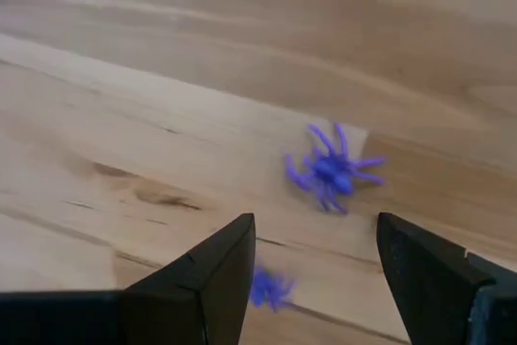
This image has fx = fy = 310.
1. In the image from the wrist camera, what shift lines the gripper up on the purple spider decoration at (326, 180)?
right 0.2 cm and up 1.4 cm
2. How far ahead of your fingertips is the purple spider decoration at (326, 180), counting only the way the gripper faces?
0.7 cm
